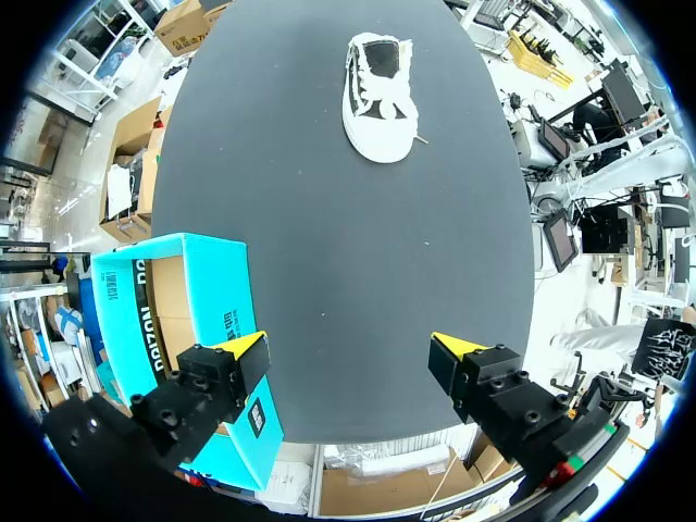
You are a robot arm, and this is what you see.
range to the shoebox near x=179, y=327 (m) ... 0.303
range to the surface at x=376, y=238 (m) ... 0.314
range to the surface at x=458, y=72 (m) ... 0.317
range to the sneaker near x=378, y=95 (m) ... 0.244
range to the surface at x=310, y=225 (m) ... 0.311
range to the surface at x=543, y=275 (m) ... 0.842
